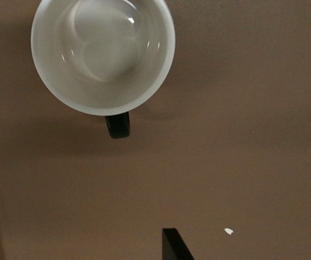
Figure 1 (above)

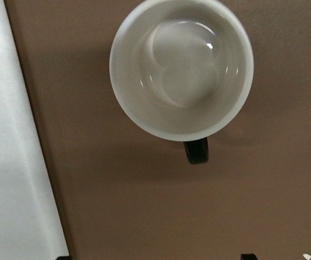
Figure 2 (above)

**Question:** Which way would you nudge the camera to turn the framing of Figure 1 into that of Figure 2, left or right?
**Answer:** Left

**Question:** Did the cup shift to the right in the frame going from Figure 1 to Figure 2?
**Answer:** Yes

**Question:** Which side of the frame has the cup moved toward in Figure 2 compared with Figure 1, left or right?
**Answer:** Right

